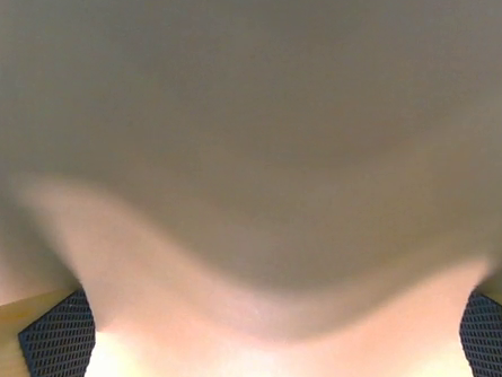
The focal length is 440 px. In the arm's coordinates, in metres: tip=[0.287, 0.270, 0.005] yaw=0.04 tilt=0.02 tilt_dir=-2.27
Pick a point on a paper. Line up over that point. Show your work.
Paper: pixel (271, 245)
Going straight down, the gripper lands at: (278, 312)
Error right in the picture: about -0.001 m
Error up in the picture: about 0.019 m
Picture right, in the arm's axes = (cos(yaw), sin(yaw)) = (cos(0.04), sin(0.04)) = (0.999, 0.040)
Picture up, in the arm's axes = (-sin(yaw), cos(yaw)) = (-0.040, 0.999)
Move = error right * picture right + error up * picture up = -0.001 * (0.999, 0.040) + 0.019 * (-0.040, 0.999) = (-0.002, 0.019) m
Target = tip + move = (0.287, 0.270) + (-0.002, 0.019) = (0.285, 0.289) m
Length of the move = sqrt((-0.002)^2 + 0.019^2) = 0.019 m
Lined up to begin with (within 0.02 m)? 0.019 < 0.02, so yes
